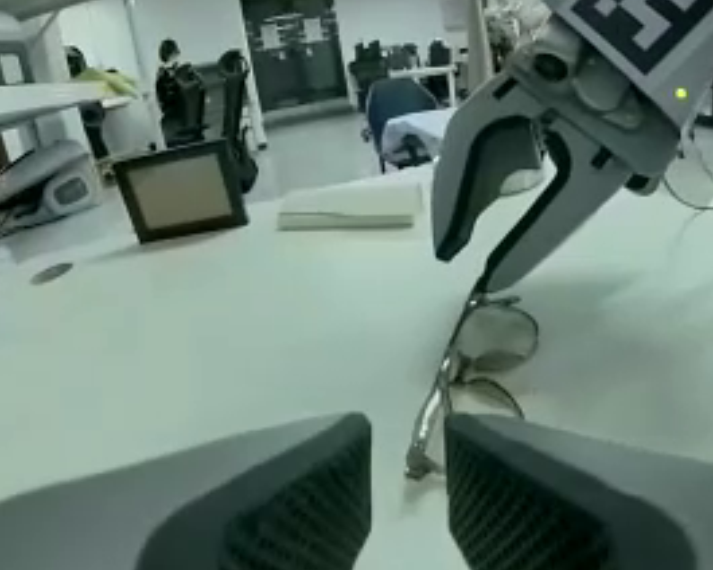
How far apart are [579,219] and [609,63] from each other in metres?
0.08

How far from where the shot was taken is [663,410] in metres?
0.17

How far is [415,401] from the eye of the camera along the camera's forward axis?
21.7 cm

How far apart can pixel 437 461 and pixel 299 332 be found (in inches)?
5.64

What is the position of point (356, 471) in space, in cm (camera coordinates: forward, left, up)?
(10.8, 0.1, -5.0)

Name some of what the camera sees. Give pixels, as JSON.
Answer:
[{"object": "glasses", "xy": [472, 358]}]

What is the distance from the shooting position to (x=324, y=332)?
289mm

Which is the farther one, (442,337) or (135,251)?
(135,251)

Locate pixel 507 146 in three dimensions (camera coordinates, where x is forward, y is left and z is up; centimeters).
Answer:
(21.8, -8.8, 8.0)

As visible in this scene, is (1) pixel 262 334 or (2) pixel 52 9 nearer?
(1) pixel 262 334

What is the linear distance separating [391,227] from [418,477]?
0.28 meters

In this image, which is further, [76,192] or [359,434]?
[76,192]

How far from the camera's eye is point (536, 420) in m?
0.19

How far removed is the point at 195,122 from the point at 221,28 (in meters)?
2.52

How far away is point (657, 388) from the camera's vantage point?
7.10 inches

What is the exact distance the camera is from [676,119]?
133 millimetres

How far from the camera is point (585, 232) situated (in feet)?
1.09

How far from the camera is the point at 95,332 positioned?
33.7 centimetres
